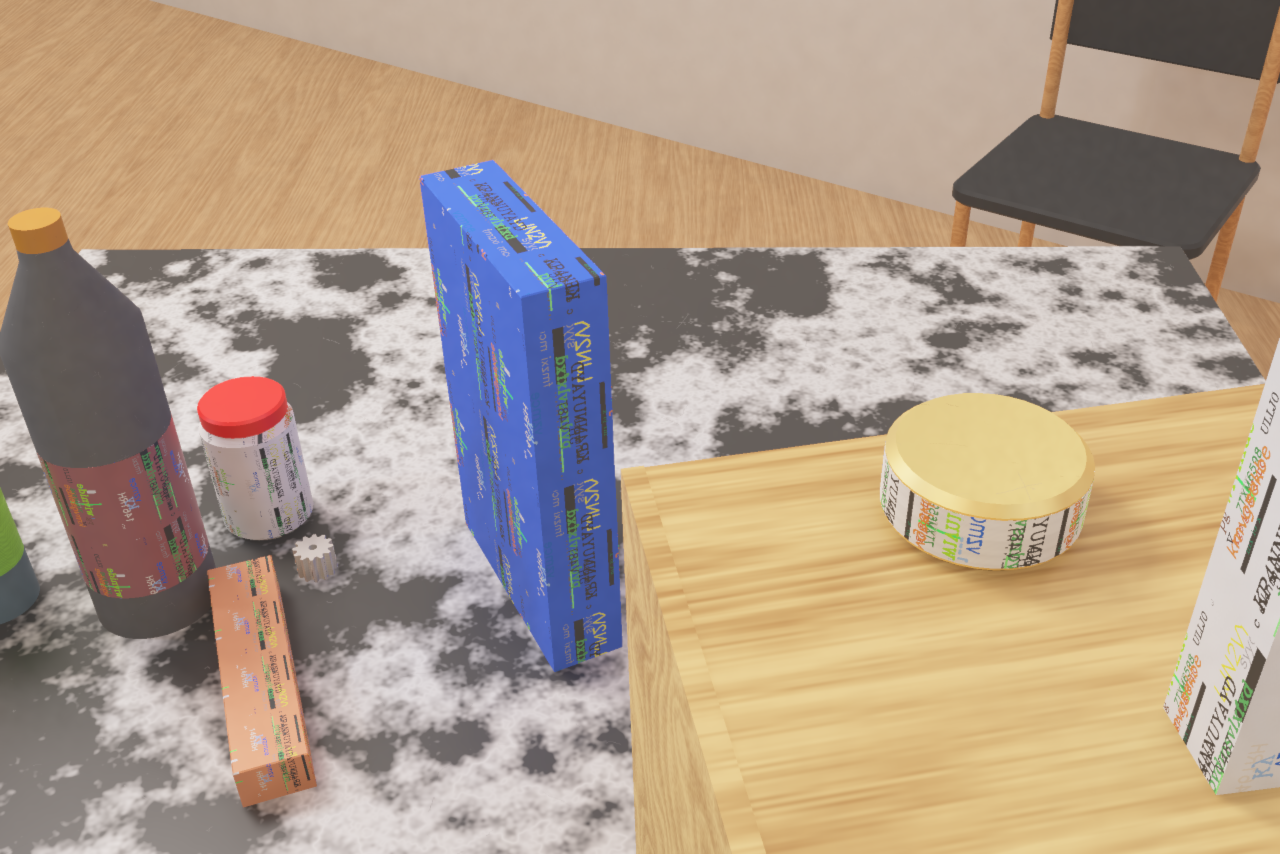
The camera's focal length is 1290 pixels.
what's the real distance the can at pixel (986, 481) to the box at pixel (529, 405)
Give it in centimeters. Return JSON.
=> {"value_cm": 31.8}
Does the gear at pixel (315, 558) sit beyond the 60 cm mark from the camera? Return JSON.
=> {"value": true}
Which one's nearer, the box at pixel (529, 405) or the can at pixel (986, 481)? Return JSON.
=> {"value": "can"}
